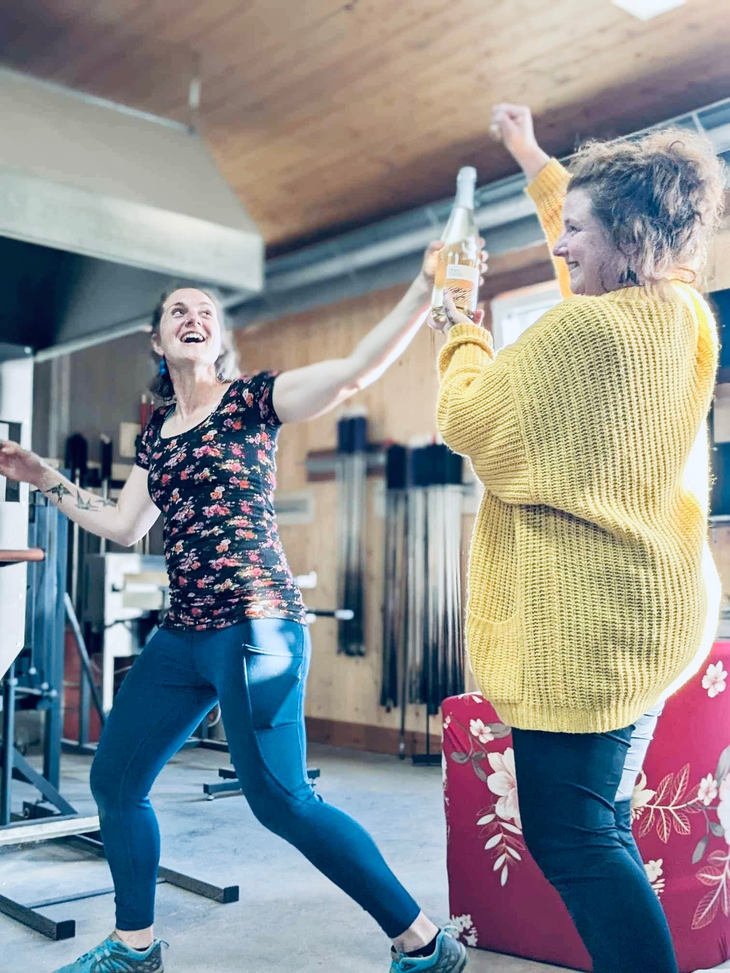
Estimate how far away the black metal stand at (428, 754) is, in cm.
485.5
